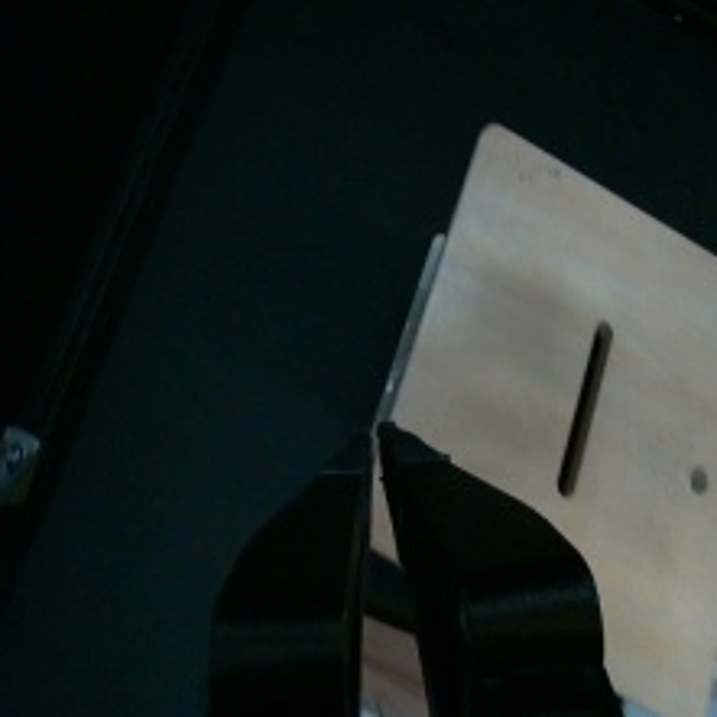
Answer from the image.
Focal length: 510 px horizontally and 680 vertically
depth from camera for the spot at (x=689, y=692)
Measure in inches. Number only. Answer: 8.1
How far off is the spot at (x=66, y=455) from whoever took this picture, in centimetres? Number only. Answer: 30.1
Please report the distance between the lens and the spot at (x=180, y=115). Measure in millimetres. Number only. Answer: 325
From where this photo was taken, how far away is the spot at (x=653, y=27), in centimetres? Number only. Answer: 37.7
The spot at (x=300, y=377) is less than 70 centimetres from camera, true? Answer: Yes
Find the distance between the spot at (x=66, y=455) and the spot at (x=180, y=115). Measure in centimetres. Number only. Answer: 17.1
